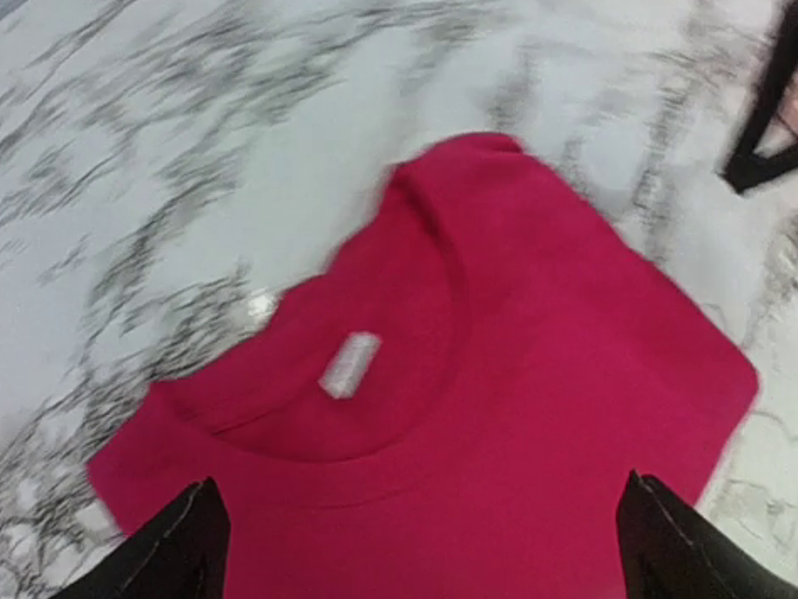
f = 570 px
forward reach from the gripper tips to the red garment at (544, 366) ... 13.3 cm.
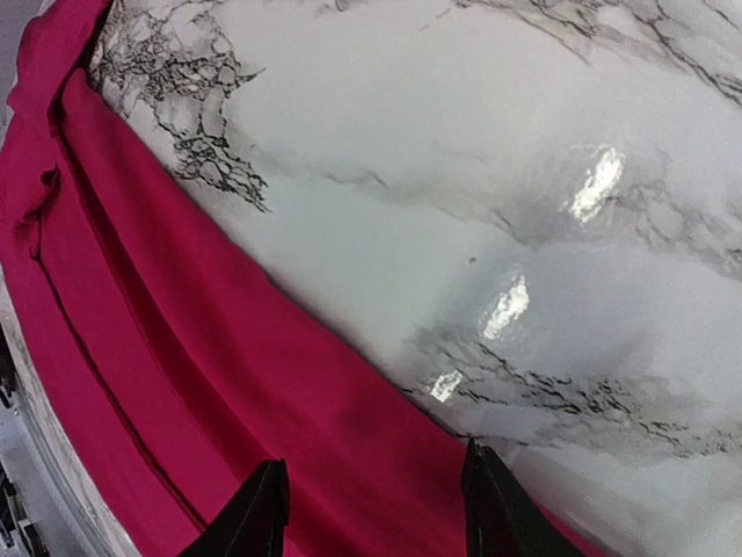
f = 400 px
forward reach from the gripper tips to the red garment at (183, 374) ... 5.7 cm.
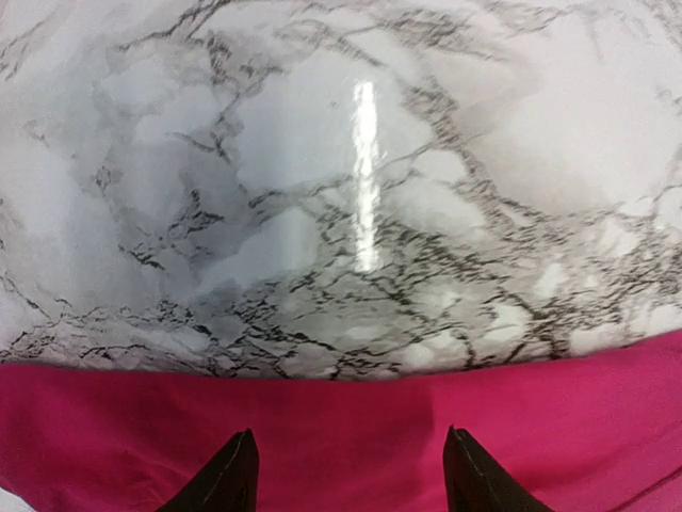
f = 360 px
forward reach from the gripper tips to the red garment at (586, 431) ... 2.6 cm.
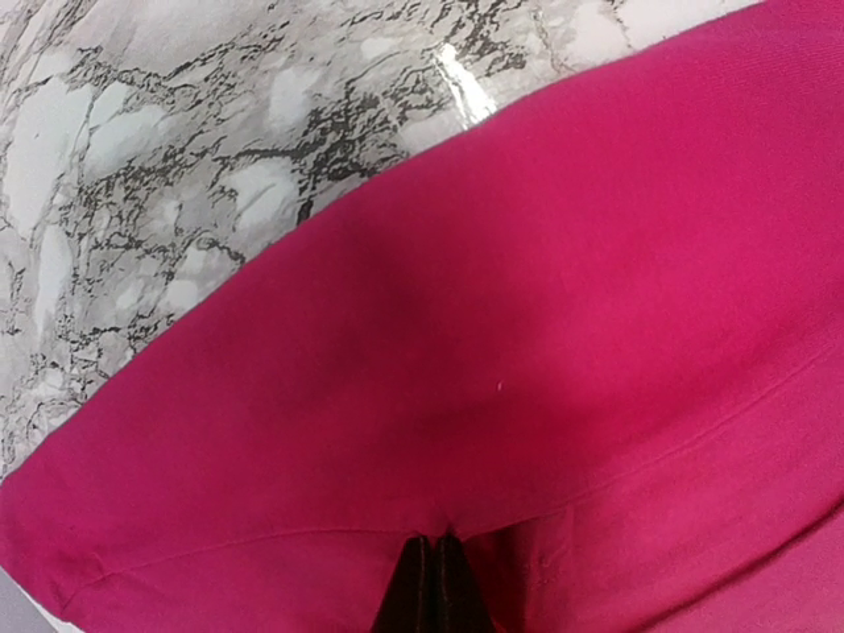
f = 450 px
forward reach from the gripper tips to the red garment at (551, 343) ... 2.4 cm.
